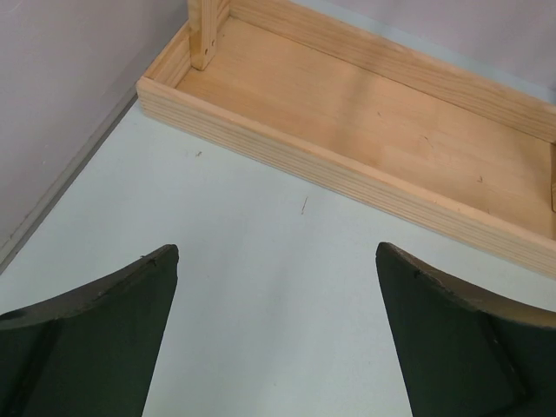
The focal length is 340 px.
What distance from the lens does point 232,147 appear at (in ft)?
1.346

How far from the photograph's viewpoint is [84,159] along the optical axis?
0.391 metres

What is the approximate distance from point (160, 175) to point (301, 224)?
0.172 metres

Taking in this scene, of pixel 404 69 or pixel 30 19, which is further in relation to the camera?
pixel 404 69

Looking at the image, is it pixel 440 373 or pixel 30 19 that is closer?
pixel 440 373

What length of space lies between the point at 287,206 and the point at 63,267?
239 millimetres

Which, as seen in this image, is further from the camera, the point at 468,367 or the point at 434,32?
the point at 434,32

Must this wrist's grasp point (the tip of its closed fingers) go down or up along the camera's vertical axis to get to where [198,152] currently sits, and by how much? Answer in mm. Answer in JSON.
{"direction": "up", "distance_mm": 82}

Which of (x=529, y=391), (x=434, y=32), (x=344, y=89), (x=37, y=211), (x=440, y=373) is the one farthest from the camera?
(x=434, y=32)

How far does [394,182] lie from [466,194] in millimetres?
138

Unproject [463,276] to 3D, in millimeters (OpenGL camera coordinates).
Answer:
(213, -83, -389)

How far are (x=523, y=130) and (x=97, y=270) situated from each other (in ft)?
1.967

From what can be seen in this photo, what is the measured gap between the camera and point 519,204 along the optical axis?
1.456ft

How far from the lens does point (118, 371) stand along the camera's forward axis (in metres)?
0.094

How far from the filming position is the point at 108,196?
1.196 feet

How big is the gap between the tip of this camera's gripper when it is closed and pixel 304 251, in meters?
0.228

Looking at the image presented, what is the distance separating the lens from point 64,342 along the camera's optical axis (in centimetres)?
7.1

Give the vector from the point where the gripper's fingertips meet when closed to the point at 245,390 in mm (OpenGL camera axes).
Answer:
(-31, -152, -156)

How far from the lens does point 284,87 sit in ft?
1.539

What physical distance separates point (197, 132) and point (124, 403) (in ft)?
1.149

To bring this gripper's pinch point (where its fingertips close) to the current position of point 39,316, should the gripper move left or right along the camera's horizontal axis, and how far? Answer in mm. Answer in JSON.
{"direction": "left", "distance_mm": 50}

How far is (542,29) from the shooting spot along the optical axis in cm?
50.2

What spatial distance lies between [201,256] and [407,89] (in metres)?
0.389

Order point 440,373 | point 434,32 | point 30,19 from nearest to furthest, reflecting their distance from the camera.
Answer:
point 440,373
point 30,19
point 434,32

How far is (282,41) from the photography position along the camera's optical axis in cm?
50.7

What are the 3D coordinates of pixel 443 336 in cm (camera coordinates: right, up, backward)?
(4.4, -3.5, -8.9)

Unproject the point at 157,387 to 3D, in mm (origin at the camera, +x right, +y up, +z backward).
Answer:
(-110, -162, -296)
